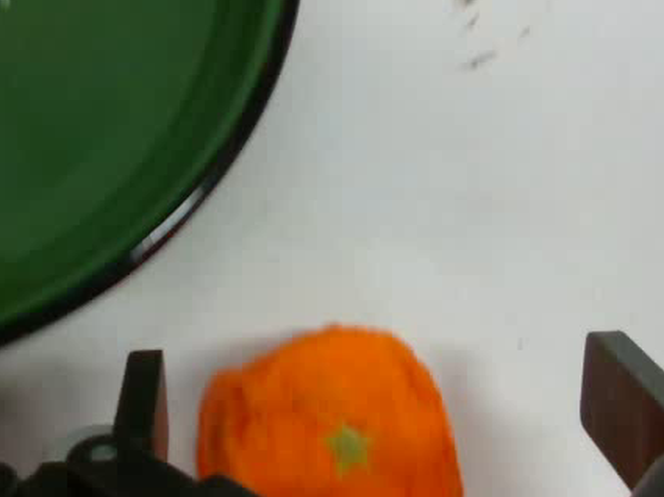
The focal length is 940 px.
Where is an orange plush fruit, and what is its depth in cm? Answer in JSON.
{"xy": [333, 427], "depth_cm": 18.1}
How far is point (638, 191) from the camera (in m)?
0.247
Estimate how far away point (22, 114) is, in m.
0.248
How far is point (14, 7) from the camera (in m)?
0.256
